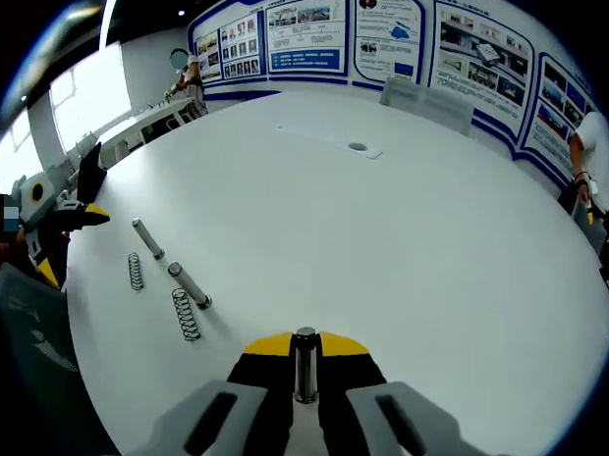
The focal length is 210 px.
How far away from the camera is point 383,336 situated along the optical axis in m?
0.145

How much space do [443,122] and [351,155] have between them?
2.163 feet

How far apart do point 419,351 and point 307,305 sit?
10.7 centimetres

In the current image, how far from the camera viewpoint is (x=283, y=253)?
0.209 metres

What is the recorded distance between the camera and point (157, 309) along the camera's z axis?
0.159 metres

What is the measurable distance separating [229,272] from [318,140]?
337 millimetres

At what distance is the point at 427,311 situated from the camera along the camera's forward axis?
15.6 centimetres

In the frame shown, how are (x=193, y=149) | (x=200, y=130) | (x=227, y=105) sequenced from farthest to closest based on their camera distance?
(x=227, y=105) > (x=200, y=130) > (x=193, y=149)

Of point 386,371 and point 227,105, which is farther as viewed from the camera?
point 227,105

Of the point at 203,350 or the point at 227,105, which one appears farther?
the point at 227,105

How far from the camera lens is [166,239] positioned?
0.738 feet

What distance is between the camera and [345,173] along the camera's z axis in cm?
31.7

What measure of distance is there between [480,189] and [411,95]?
25.00 inches

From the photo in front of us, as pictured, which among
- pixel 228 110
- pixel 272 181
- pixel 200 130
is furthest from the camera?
pixel 228 110

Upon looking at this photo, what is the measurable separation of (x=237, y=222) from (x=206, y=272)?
7.5 cm

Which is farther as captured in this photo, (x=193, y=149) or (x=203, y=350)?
(x=193, y=149)

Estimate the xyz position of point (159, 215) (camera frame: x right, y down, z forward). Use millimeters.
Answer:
(-221, -22, 260)

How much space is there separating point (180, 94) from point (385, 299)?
8.734 ft

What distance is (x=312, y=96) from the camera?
0.841 m

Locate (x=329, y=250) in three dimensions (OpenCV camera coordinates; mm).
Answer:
(26, 23, 210)

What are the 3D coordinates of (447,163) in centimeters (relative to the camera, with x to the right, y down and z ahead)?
(32.4, -15.2, 37.4)

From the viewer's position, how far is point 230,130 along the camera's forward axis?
19.68 inches

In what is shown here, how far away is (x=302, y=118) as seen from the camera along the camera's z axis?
21.60 inches
